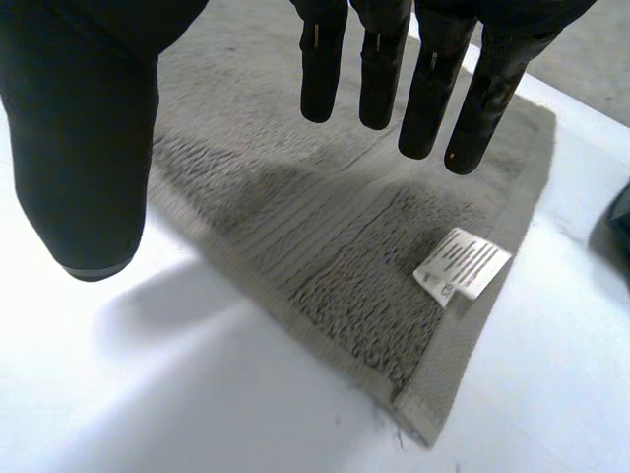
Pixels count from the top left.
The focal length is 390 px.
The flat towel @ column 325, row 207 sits 19 cm from the camera.
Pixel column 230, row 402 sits 12 cm from the camera.
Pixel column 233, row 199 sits 18 cm from the camera.
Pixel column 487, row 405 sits 15 cm from the camera.
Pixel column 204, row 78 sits 25 cm from the camera.
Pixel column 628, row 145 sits 44 cm from the camera.
